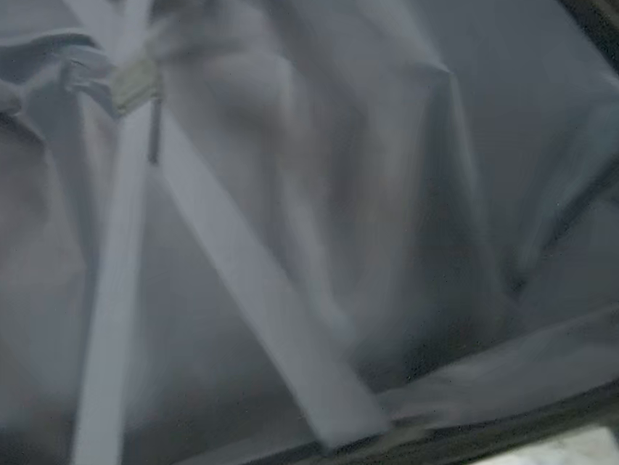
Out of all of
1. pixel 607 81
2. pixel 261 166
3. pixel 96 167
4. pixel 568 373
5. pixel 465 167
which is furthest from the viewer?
pixel 96 167

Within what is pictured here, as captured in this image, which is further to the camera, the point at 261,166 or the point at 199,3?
the point at 199,3

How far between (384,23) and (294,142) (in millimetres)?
87

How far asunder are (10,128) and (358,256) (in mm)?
323

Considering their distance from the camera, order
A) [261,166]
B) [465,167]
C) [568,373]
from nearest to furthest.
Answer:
[568,373] < [465,167] < [261,166]

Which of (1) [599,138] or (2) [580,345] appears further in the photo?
(1) [599,138]

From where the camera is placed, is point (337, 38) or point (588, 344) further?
point (337, 38)

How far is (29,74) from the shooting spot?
39.0 cm

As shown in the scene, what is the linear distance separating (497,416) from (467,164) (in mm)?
138

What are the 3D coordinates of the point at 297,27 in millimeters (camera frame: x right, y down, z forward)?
(-10, -128, 327)

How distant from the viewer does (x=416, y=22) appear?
0.987ft

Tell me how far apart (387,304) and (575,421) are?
11.3 cm

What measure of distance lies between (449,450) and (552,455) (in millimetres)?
113

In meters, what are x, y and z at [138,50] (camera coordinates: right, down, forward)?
(-0.099, -0.098, 0.267)

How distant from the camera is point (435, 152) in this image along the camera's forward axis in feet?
0.909

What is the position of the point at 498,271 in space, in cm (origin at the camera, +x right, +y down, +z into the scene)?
(8.9, 1.7, 25.8)

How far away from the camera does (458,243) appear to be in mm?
263

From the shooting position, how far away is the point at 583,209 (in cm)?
22.1

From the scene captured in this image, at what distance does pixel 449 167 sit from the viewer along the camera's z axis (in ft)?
0.895

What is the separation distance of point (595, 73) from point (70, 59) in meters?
0.354

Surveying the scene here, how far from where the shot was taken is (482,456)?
161mm

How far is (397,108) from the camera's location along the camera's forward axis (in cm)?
29.1

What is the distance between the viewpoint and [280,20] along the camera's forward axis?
0.331 metres
